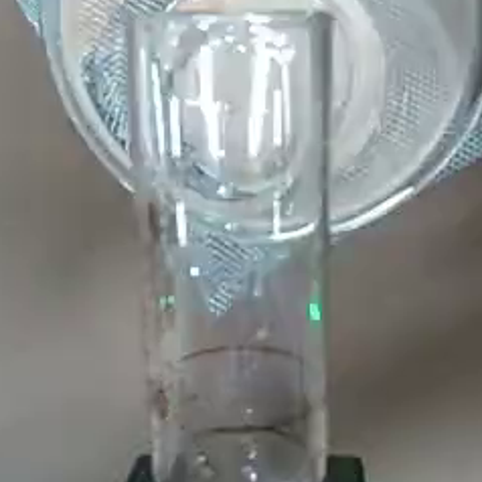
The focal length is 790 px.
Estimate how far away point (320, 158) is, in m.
0.123
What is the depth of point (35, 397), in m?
0.401
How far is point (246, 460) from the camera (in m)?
0.132
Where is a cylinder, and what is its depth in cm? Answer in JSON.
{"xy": [229, 88], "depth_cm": 11.8}
